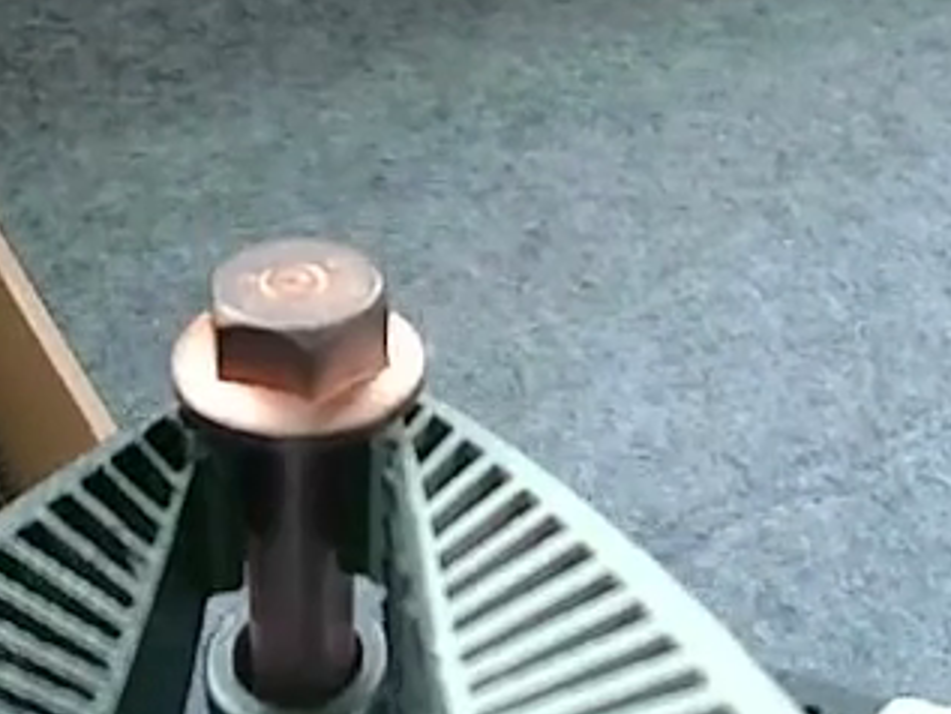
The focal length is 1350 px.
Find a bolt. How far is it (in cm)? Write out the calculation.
Position in the image: (298, 310)
Endpoints: (214, 321), (388, 321)
Span in the image = 388 - 214 = 174 px
Physical span ~ 1.5 cm
Depth = focal length * physical span / span in the image = 1350 * 1.5 / 174 = 11.6 cm
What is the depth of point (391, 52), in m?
0.452
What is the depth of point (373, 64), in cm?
44.5
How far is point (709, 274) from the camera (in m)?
0.409
